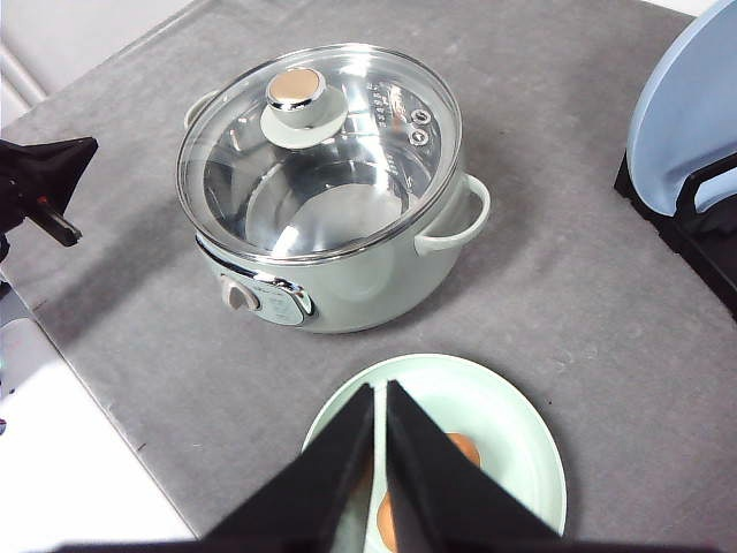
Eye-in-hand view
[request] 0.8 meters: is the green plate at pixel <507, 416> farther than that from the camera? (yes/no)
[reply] No.
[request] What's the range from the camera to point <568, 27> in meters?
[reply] Approximately 0.673 meters.
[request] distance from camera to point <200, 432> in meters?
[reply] Approximately 0.463 meters.
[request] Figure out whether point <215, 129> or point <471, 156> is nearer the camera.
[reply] Point <215, 129>.
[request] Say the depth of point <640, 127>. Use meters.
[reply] Approximately 0.404 meters.
